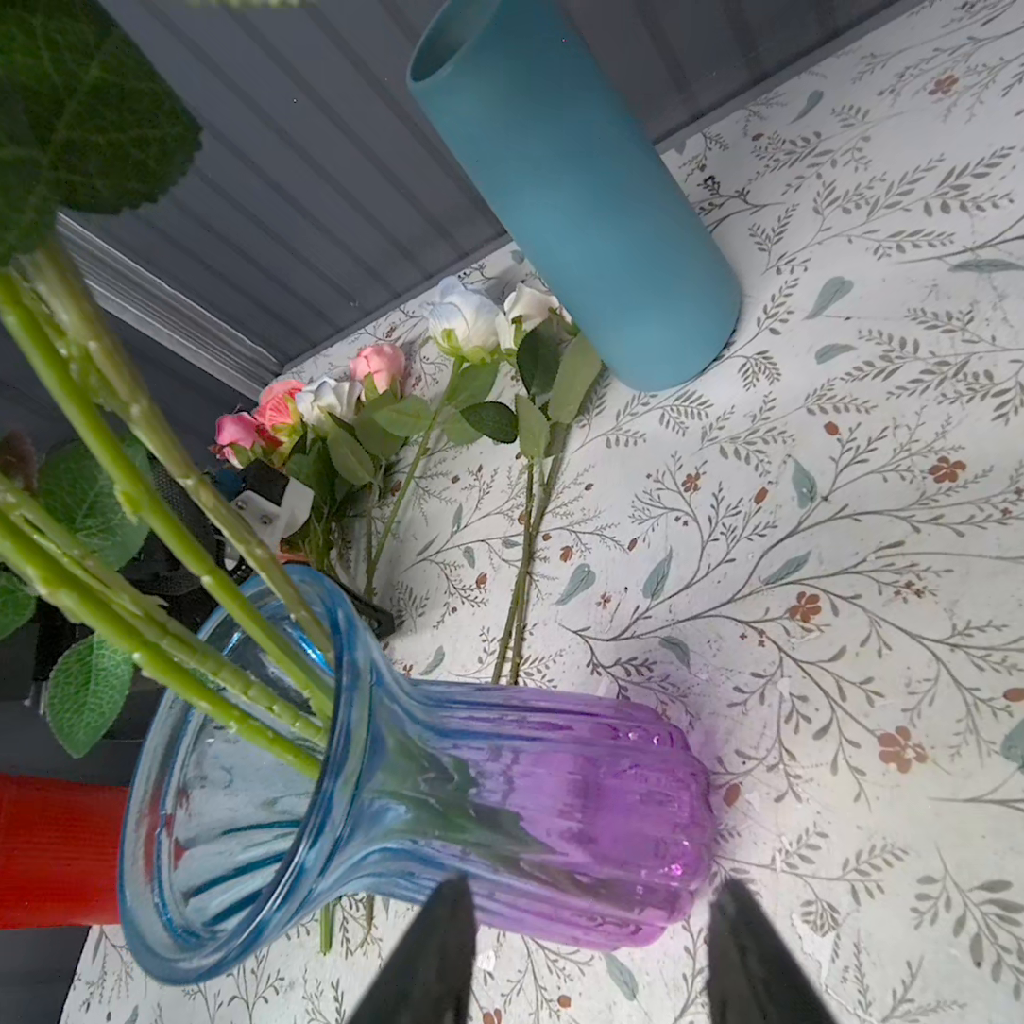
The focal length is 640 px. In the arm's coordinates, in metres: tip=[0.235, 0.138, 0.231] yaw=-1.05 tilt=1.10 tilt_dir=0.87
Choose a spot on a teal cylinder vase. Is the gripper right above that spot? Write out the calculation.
Teal cylinder vase: at (532, 120)
Spot straight below the gripper: (898, 931)
Offset right in the picture: about -0.045 m
Offset up in the picture: about 0.300 m
Picture right, in the arm's axes = (cos(yaw), sin(yaw)) = (cos(-1.05), sin(-1.05)) = (0.498, -0.867)
Picture up, in the arm's axes = (-sin(yaw), cos(yaw)) = (0.867, 0.498)
Move = offset right * picture right + offset up * picture up = -0.045 * (0.498, -0.867) + 0.300 * (0.867, 0.498) = (0.238, 0.188) m
Goal = tip + move = (0.235, 0.138) + (0.238, 0.188) = (0.473, 0.326) m
Distance to move = sqrt(0.238^2 + 0.188^2) = 0.303 m
Lined up (within 0.02 m)? 0.303 >= 0.02, so no
